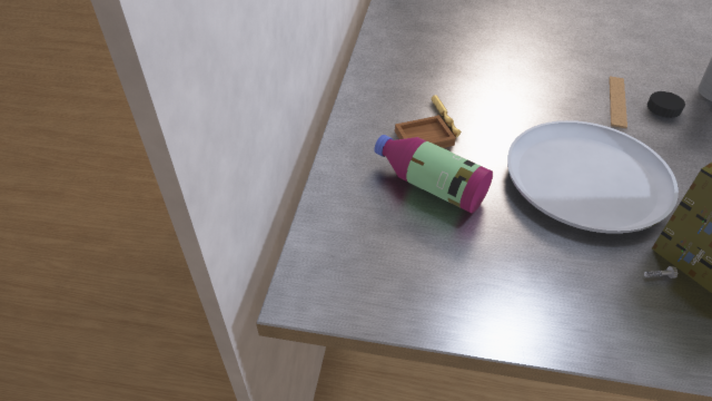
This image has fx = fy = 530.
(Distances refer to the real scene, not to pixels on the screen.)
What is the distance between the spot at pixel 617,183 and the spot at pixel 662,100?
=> 9.2 in
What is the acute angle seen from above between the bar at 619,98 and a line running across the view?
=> 72°
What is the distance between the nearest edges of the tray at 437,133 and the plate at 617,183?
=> 3.2 in
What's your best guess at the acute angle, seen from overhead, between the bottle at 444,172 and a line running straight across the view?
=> 37°
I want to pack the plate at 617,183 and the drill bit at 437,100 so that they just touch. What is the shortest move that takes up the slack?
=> 3.2 in
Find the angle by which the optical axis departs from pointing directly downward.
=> 45°
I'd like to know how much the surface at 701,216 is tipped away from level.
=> 90°
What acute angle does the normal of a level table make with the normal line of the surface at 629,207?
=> 0°
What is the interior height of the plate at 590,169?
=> 0.7 in
